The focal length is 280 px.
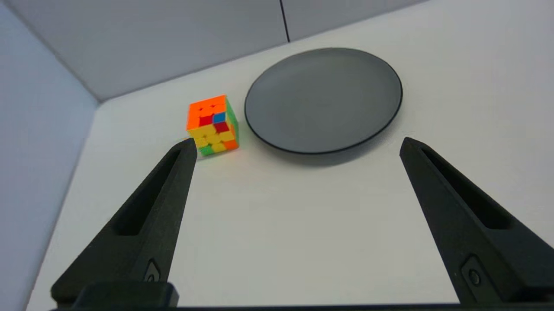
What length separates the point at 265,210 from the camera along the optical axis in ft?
1.088

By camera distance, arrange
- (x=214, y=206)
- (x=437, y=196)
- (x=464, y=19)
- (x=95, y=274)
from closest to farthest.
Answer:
(x=95, y=274)
(x=437, y=196)
(x=214, y=206)
(x=464, y=19)

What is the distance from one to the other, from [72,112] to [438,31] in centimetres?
64.9

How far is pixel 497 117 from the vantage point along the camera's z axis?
1.123 ft

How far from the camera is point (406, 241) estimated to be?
10.88 inches

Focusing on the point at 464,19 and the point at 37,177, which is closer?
the point at 37,177

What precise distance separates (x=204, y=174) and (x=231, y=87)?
0.190 metres

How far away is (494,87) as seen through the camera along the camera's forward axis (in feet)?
1.225

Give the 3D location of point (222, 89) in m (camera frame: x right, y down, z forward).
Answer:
(-0.106, -0.126, 0.501)

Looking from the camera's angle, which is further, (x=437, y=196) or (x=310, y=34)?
(x=310, y=34)

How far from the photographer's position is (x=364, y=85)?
1.359 feet

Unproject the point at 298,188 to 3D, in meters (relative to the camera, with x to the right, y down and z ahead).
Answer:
(0.021, 0.036, 0.341)

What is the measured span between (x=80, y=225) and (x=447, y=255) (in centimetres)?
44.0

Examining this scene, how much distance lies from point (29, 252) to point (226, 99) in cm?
31.5

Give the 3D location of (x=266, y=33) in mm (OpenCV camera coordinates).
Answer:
(-27, -239, 529)

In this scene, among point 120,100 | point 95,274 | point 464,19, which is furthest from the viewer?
point 120,100

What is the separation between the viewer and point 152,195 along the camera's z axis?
9.0 centimetres

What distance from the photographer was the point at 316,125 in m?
0.388

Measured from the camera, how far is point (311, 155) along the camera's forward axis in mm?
369

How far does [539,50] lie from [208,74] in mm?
531

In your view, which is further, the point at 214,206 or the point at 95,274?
the point at 214,206

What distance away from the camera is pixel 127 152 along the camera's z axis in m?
0.451

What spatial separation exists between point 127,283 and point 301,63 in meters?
0.453
